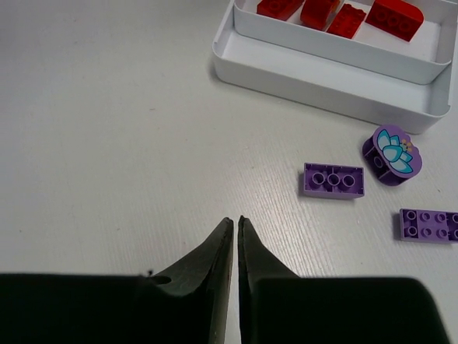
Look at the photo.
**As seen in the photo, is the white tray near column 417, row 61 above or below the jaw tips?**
above

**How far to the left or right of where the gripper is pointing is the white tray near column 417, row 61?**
197 mm right

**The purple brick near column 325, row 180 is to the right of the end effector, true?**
yes

